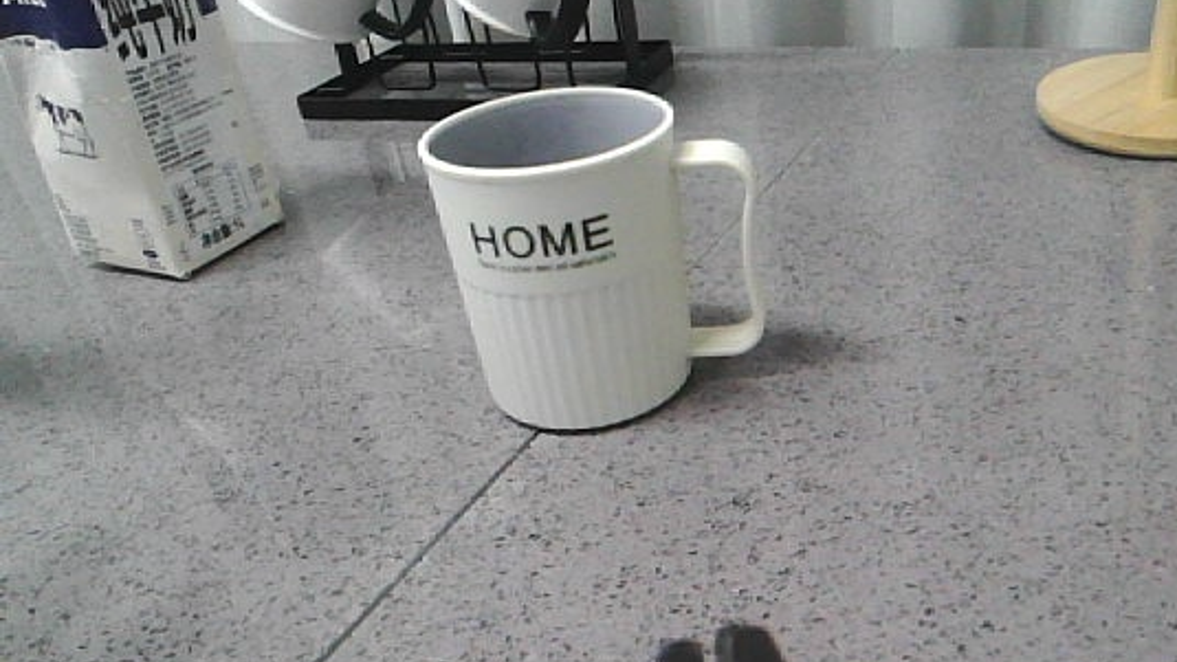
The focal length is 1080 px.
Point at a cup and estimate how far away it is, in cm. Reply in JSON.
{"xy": [555, 192], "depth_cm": 32.3}
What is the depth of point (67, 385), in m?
0.443
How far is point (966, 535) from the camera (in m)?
0.312
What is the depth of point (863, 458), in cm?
34.8
